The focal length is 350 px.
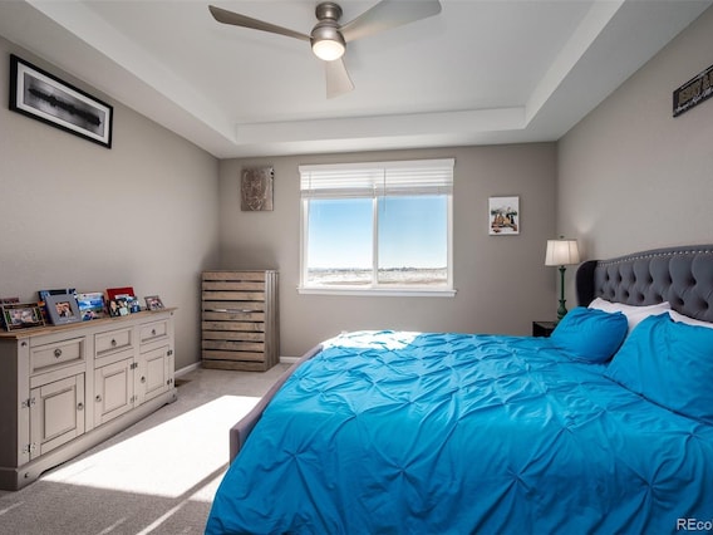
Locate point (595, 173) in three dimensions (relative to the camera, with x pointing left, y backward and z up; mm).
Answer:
(-2064, -3026, 809)

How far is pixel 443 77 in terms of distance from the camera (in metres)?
2.96

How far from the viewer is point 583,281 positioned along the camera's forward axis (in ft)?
9.94

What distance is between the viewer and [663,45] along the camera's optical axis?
216 cm

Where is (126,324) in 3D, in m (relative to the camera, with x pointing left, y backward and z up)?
(1.69, -2.57, -0.42)

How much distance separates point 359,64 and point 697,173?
7.55 feet

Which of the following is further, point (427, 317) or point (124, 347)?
point (427, 317)

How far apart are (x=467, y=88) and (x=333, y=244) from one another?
87.1 inches

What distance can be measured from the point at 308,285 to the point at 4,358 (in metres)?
2.85

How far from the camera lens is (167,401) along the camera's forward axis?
2.99m

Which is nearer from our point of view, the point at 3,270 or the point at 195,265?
the point at 3,270

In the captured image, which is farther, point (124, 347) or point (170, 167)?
point (170, 167)

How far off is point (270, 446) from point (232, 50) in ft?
8.80

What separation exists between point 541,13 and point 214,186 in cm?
375

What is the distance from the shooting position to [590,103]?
9.71ft

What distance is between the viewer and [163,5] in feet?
7.10

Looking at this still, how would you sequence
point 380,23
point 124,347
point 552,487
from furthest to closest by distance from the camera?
point 124,347 > point 380,23 > point 552,487

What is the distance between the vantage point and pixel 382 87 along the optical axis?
3109 millimetres

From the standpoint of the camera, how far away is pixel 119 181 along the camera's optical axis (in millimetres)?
2999

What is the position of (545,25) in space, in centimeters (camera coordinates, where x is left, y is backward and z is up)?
(-125, -232, 160)

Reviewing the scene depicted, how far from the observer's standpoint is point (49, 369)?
200 centimetres

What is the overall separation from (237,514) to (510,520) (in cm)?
92

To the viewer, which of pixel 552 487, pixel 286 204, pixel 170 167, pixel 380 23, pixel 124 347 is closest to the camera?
pixel 552 487
